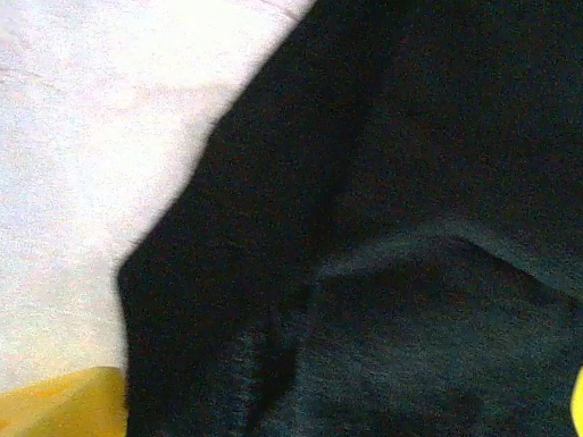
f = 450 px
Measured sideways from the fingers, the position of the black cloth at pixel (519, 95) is 4 centimetres to the right.
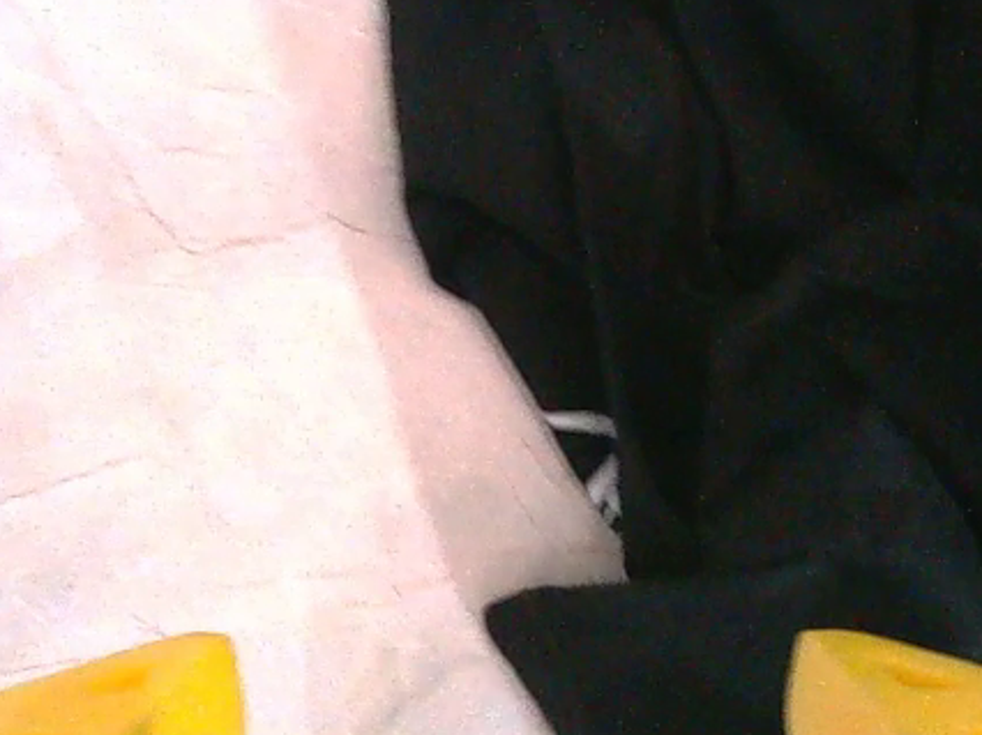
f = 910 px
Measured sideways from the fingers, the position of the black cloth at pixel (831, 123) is 7 centimetres to the right.
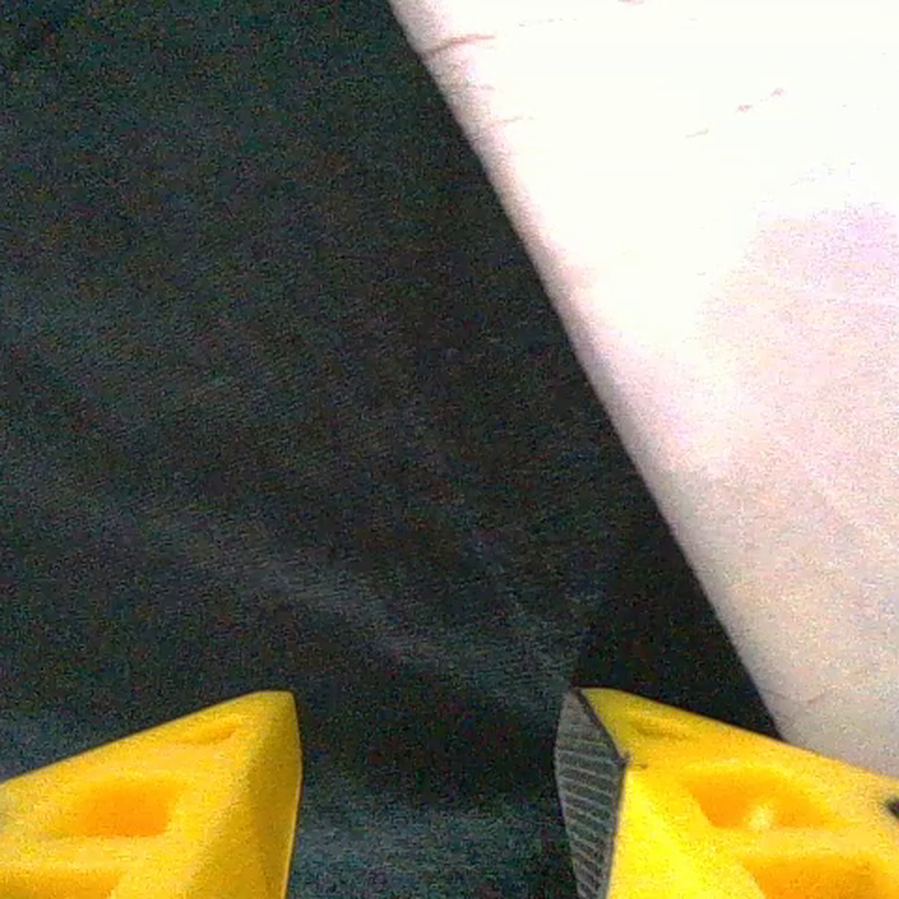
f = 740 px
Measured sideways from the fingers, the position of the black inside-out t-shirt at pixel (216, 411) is 3 centimetres to the left.
